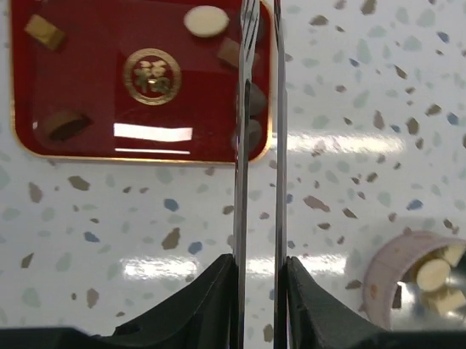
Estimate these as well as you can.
If you flipped this picture across its horizontal axis, on which side of the gold emblem would the tan square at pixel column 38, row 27 be: left or right?
A: right B: left
B: left
Would nudging the camera rightward bring the gold emblem closer to the middle of the view?
A: no B: yes
A: no
